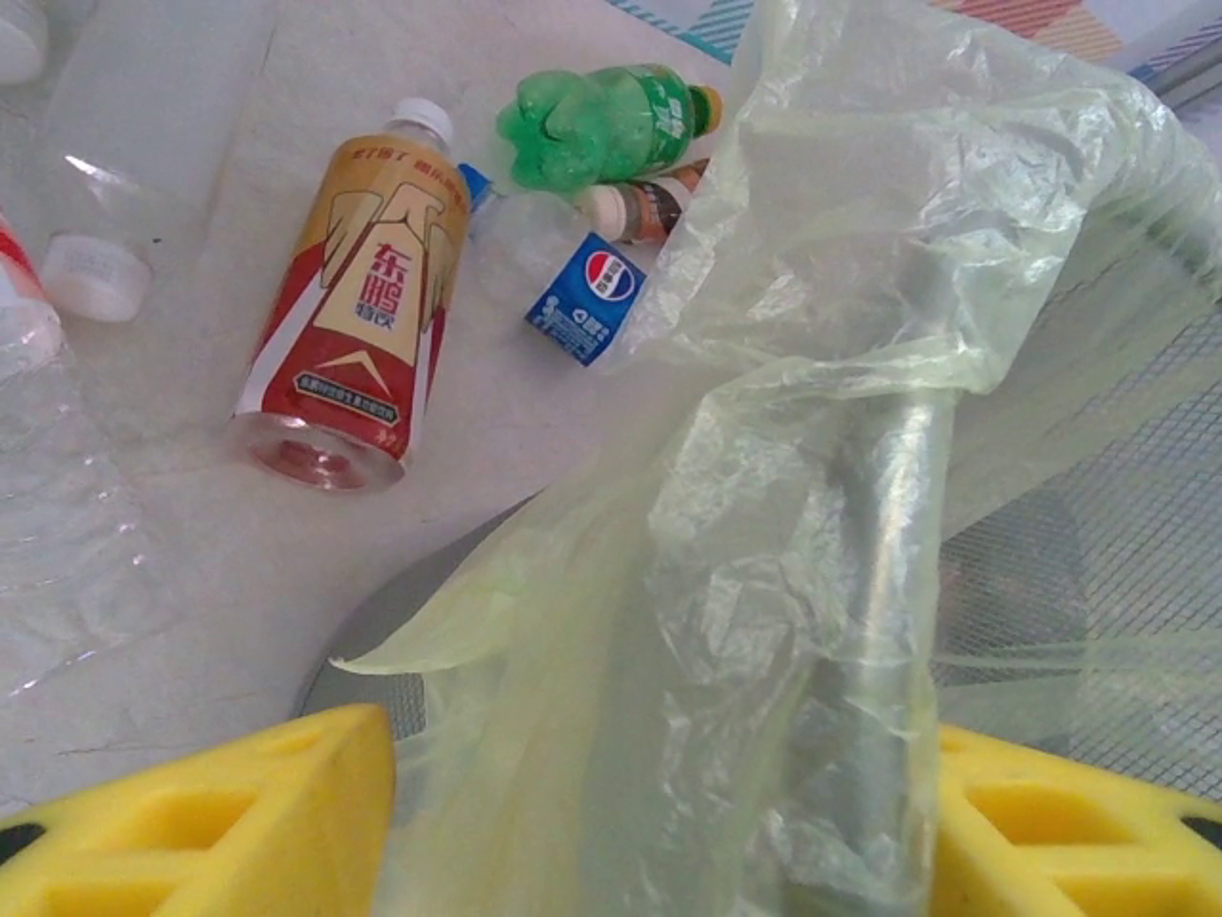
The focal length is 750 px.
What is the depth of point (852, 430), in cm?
7.5
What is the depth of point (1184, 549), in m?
0.231
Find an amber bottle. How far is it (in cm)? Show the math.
Location: (363, 287)
Opposite edges: (291, 264), (445, 322)
Span in pixels = sqrt((445 - 291)^2 + (322 - 264)^2) = 165 px
Actual span: about 6.2 cm
Distance = focal length * actual span / span in pixels = 750 * 6.2 / 165 = 28.2 cm
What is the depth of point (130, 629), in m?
0.268
